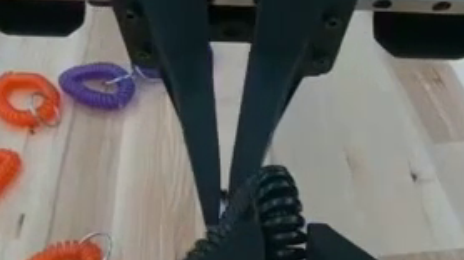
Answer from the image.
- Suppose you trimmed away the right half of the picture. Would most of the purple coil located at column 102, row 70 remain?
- Yes.
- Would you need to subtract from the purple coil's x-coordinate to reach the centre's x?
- No.
